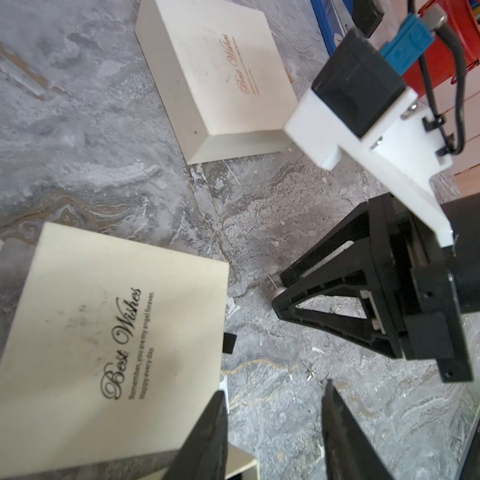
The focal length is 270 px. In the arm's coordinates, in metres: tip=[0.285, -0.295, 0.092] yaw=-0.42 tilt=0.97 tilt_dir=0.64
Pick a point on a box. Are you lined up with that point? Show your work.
Box: at (208, 47)
Spot straight below the gripper: (223, 385)
Offset right in the picture ≈ -0.026 m
Offset up in the picture ≈ 0.180 m
Picture right, in the arm's axes = (cos(yaw), sin(yaw)) = (cos(-0.42), sin(-0.42)) = (0.913, -0.408)
Picture up, in the arm's axes = (-sin(yaw), cos(yaw)) = (0.408, 0.913)
Move = offset right · picture right + offset up · picture up = -0.026 · (0.913, -0.408) + 0.180 · (0.408, 0.913) = (0.050, 0.175) m
Goal = tip + move = (0.285, -0.295) + (0.050, 0.175) = (0.335, -0.120) m
Length of the move = √(0.050² + 0.175²) = 0.182 m
Lined up (within 0.02 m)? 0.182 ≥ 0.02, so no
